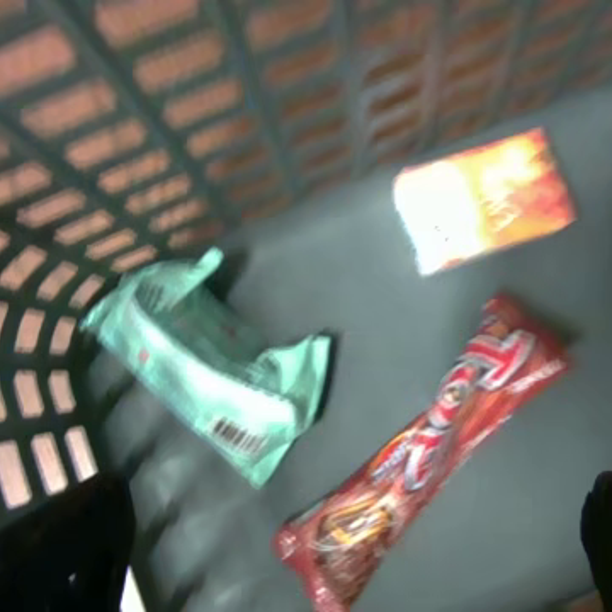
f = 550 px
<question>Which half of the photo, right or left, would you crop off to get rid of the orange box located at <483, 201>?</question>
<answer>right</answer>
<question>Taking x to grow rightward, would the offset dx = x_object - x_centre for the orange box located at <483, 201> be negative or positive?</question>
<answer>positive</answer>
